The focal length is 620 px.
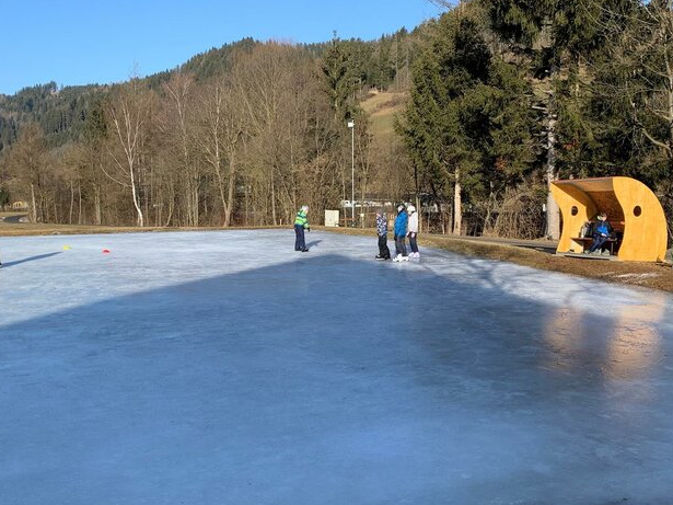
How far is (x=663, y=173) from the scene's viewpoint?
939 inches

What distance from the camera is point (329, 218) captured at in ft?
140

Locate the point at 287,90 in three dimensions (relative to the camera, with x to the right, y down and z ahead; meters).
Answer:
(-4.06, -13.44, 52.24)

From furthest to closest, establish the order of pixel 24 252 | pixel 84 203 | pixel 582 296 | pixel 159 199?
pixel 84 203, pixel 159 199, pixel 24 252, pixel 582 296

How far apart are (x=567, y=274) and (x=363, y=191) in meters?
35.9

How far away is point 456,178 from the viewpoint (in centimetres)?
3428

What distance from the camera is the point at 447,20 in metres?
35.2

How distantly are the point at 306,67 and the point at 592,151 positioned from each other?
1470 inches

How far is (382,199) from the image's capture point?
53087mm

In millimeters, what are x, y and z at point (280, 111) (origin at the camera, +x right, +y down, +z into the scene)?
(-4503, -11463, 51093)

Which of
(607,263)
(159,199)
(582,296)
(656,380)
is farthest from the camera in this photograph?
(159,199)

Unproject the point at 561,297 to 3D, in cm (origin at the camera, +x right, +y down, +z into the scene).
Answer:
(434, 86, 1190)

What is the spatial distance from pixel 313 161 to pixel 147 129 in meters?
21.3

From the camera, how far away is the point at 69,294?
39.8 ft

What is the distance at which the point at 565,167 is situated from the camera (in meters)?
27.7

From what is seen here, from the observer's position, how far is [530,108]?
28752mm

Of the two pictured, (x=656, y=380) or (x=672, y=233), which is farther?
(x=672, y=233)

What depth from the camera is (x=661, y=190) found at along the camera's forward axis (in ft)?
81.4

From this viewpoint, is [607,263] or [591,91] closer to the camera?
[607,263]

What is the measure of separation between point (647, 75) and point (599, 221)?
7.61 m

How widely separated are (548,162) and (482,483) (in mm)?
26520

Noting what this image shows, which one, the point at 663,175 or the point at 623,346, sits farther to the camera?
the point at 663,175

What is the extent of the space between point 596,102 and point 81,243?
21.8m
